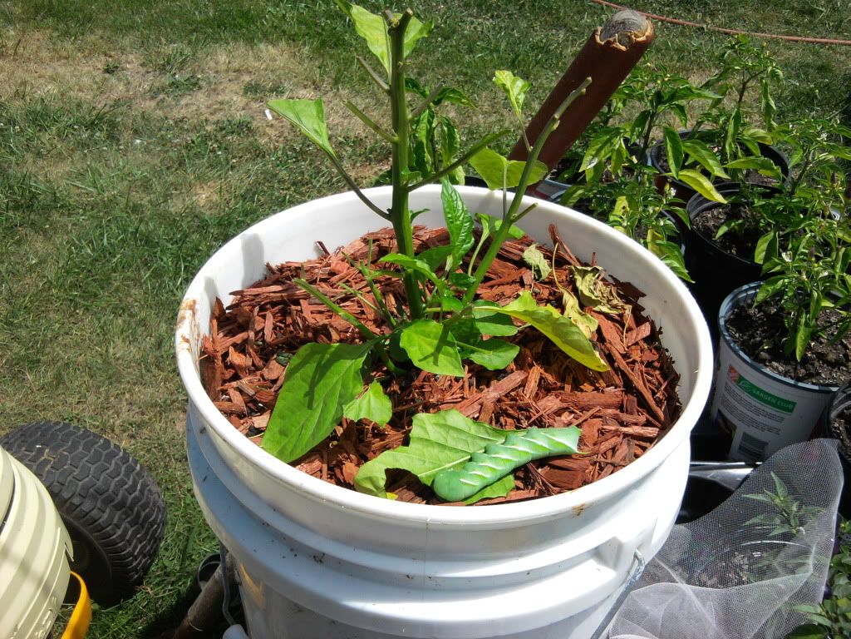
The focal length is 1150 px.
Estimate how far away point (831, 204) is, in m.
1.035
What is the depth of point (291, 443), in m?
0.635
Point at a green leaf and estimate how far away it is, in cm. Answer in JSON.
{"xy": [428, 450], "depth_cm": 64.4}
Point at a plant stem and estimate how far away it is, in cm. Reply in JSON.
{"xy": [400, 157], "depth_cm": 64.2}
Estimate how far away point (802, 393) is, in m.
0.996
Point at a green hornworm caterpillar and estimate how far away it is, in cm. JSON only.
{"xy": [503, 460], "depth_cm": 64.2}
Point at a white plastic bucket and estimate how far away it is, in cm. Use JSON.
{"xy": [759, 396], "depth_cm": 102.1}
